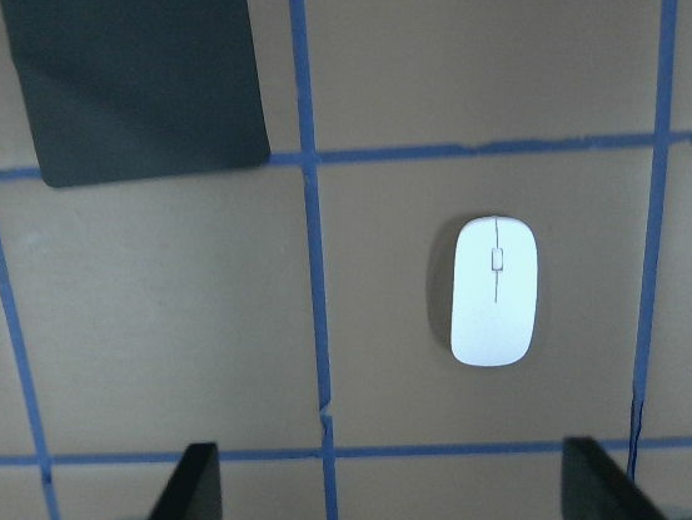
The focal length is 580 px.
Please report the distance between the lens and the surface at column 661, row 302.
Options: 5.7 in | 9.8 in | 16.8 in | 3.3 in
16.8 in
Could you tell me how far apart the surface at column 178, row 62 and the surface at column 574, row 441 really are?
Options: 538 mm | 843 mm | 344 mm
344 mm
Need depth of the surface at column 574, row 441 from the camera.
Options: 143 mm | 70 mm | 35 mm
143 mm
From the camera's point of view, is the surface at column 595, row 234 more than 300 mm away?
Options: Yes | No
Yes
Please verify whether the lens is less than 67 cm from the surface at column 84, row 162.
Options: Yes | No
Yes
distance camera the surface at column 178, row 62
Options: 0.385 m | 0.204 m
0.385 m
